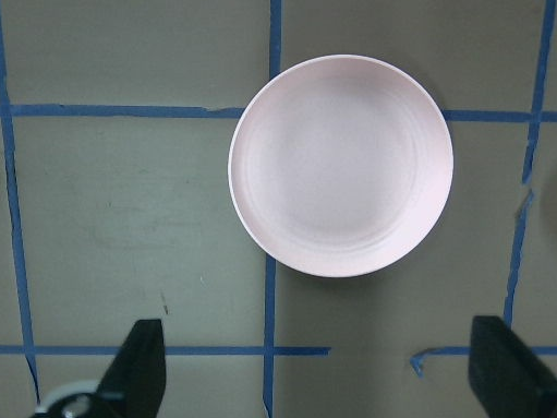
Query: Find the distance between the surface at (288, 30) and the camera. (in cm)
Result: 44.4 cm
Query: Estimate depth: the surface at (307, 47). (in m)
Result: 0.447 m
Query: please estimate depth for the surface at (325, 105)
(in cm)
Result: 45.0 cm
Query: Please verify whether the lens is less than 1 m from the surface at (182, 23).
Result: yep
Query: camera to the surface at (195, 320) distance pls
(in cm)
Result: 50.7 cm
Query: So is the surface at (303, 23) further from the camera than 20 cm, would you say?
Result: yep
